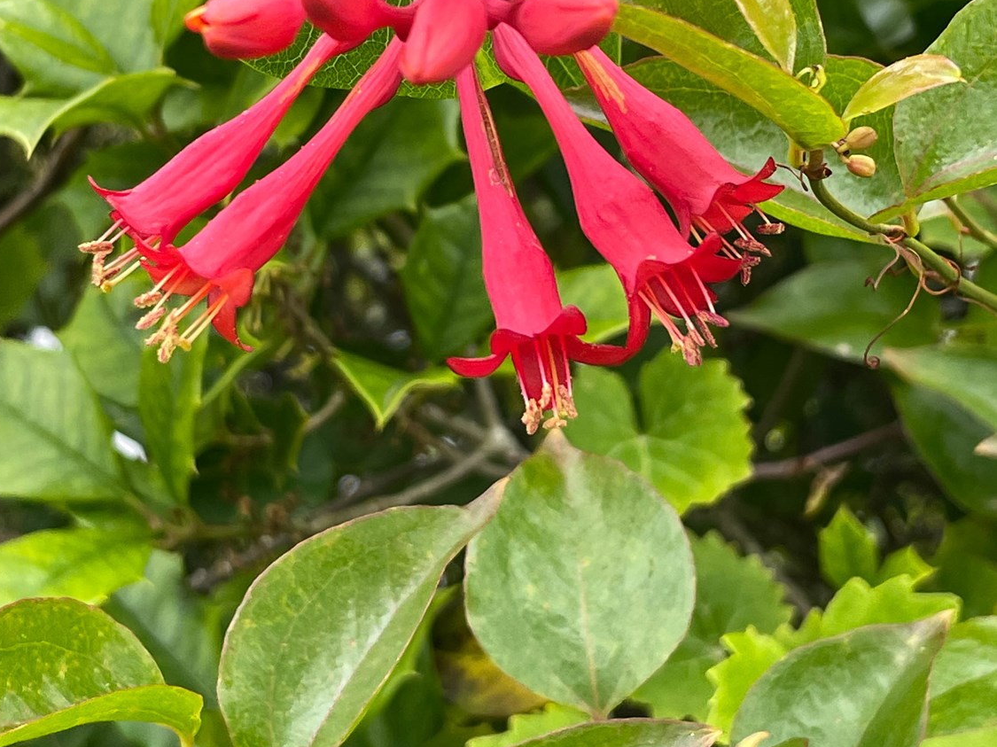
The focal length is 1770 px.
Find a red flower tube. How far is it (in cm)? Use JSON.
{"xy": [523, 281], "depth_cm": 23.1}
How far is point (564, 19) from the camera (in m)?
0.191
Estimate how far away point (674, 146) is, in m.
0.222
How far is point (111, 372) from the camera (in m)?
0.372
